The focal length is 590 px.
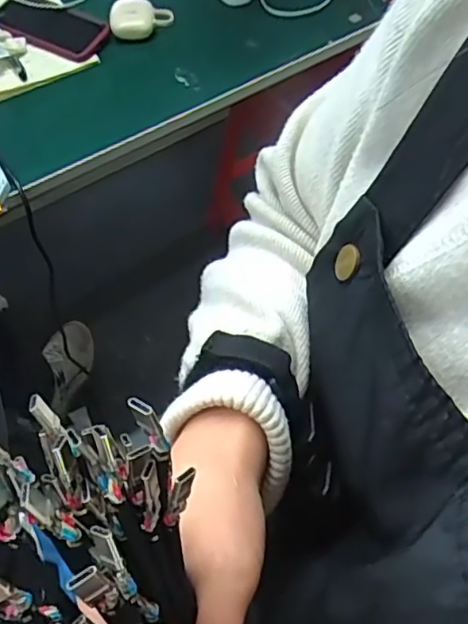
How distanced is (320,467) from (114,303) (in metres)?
1.303

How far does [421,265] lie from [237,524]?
4.39 inches

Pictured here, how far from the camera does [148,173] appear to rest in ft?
4.371

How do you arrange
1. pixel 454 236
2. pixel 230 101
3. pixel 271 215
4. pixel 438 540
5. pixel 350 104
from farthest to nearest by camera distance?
pixel 230 101, pixel 271 215, pixel 350 104, pixel 454 236, pixel 438 540

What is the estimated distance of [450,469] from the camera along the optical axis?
0.614ft

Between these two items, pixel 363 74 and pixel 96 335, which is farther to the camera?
pixel 96 335

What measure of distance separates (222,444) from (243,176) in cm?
135.3

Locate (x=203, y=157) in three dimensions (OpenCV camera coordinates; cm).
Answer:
(-7.4, -35.3, 138.0)

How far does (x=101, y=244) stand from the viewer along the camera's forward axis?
4.915ft

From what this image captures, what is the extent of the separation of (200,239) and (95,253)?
0.901ft

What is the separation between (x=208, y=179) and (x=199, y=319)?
118.1cm

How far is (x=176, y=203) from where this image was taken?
58.88 inches

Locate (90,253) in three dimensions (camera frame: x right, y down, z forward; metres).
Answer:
(-0.371, -0.148, 1.510)

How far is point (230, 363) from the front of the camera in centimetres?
26.3

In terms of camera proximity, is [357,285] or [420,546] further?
[357,285]

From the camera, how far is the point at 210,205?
1564mm

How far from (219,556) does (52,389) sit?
3.826 feet

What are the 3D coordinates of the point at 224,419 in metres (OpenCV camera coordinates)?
(-0.004, 0.045, 0.243)

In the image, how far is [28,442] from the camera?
1.292 meters

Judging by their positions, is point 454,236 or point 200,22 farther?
point 200,22

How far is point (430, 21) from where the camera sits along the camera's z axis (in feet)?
0.699

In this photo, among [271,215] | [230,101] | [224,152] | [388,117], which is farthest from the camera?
[224,152]

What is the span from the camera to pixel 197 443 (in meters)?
0.239
